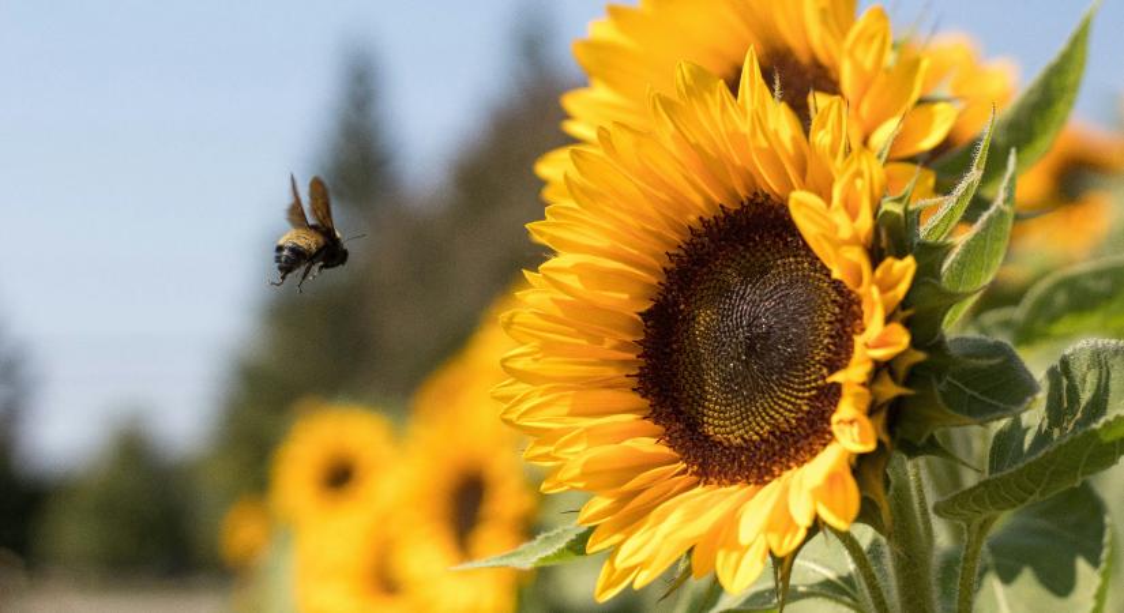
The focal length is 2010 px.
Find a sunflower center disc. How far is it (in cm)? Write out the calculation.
Position in the image: (745, 346)
Endpoints: (735, 482), (756, 196)
Apparent span = √((756 - 735)² + (482 - 196)²) = 287 px
Real span ≈ 8.0 cm
Distance = focal length · real span / apparent span = 2010 · 8.0 / 287 = 56.0 cm
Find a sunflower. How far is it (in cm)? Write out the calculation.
Position in the image: (709, 330)
Endpoints: (651, 579), (766, 11)
Apparent span = √((766 - 651)² + (579 - 11)²) = 580 px
Real span ≈ 15.8 cm
Distance = focal length · real span / apparent span = 2010 · 15.8 / 580 = 54.8 cm
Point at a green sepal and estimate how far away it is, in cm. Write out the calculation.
Position in the image: (981, 247)
Endpoints: (946, 326), (1014, 151)
Apparent span = √((1014 - 946)² + (326 - 151)²) = 188 px
Real span ≈ 4.7 cm
Distance = focal length · real span / apparent span = 2010 · 4.7 / 188 = 50.2 cm
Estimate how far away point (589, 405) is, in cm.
55.9
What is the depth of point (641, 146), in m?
0.545
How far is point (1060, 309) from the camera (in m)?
0.674
